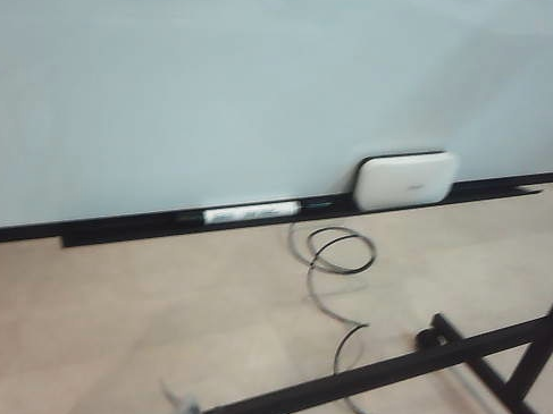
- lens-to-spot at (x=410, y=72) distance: 55.2cm
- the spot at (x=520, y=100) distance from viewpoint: 64.7cm
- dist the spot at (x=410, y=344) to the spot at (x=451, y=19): 103.0cm
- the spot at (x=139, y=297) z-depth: 138.7cm
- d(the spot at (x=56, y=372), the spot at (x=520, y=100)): 106.4cm
